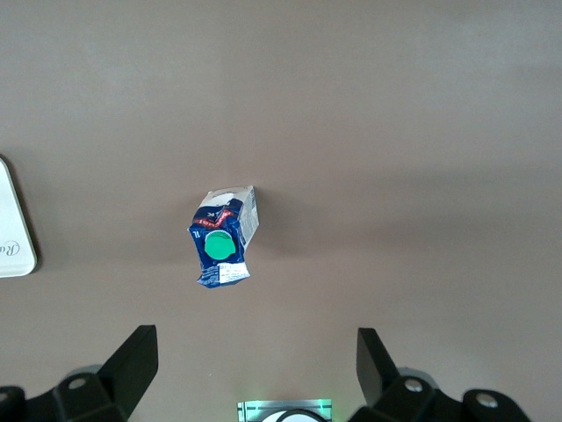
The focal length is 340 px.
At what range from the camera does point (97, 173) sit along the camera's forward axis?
0.549 metres

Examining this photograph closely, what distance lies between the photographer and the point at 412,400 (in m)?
0.098

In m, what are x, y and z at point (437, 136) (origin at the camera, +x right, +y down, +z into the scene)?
(0.244, -0.119, 0.533)

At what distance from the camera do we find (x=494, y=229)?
1.907 feet

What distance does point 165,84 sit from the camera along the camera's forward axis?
508 millimetres

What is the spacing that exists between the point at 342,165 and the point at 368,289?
0.233m

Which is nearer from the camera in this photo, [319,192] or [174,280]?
[319,192]

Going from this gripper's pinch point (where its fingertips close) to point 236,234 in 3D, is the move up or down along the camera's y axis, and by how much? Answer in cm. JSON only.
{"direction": "up", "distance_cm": 3.5}

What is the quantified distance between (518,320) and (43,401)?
759mm

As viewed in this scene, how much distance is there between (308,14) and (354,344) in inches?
22.49

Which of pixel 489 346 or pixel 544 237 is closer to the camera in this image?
pixel 544 237

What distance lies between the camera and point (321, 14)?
1.576ft

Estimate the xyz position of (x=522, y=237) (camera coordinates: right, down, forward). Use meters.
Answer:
(0.416, 0.044, 0.587)

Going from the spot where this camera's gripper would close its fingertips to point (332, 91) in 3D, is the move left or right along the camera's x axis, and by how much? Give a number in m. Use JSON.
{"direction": "right", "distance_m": 0.085}

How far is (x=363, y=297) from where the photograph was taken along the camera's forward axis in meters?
0.621

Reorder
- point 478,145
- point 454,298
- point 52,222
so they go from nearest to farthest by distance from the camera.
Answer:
point 478,145 → point 52,222 → point 454,298

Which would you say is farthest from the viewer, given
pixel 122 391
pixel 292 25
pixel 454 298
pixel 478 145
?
pixel 454 298

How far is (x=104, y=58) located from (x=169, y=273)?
0.359 meters

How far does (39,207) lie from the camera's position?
0.567 metres

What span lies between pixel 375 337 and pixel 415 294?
53.8 cm

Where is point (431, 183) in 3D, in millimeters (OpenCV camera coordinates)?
(244, -48, 556)

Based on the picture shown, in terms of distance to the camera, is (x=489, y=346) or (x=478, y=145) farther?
(x=489, y=346)

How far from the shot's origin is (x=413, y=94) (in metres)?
0.514

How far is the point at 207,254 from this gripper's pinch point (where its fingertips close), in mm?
241

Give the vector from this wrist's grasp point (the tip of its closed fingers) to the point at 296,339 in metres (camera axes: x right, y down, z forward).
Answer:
(0.036, 0.184, 0.486)

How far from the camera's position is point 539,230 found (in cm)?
58.3

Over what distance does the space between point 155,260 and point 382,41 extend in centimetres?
50.9
